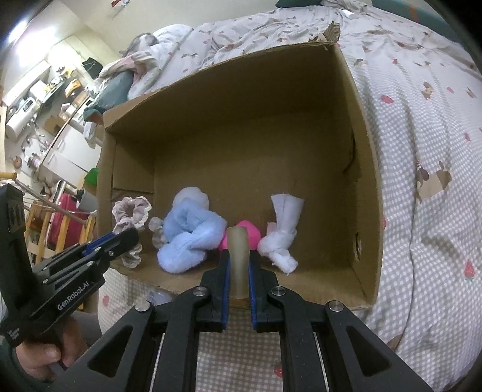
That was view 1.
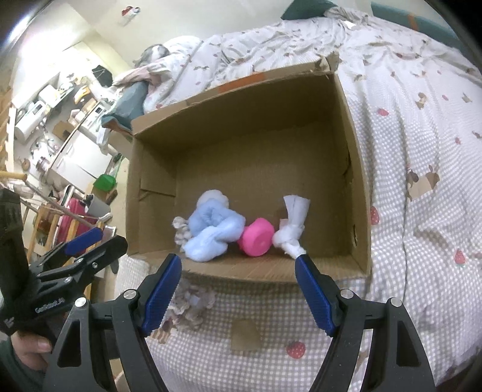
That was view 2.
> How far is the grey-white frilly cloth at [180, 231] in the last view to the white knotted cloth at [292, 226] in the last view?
6.4in
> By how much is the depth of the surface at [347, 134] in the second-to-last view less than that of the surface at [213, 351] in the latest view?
2.5in
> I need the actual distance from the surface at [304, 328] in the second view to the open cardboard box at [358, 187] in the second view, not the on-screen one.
6.1in
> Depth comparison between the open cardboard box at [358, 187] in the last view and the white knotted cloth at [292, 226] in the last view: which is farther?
The white knotted cloth
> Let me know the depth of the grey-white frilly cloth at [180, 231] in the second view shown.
10.7in
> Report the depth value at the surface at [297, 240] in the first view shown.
7.1in
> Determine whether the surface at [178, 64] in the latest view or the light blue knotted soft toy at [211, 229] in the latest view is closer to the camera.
The light blue knotted soft toy at [211, 229] in the latest view
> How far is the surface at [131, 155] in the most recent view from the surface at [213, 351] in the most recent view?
11.7in
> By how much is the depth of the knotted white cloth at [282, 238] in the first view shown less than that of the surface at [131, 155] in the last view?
2.4in
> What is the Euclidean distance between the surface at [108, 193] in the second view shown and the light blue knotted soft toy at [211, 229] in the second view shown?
84.0in
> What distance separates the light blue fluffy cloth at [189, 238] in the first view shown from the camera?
6.6in
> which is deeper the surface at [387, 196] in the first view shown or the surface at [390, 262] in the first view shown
The surface at [387, 196] in the first view shown
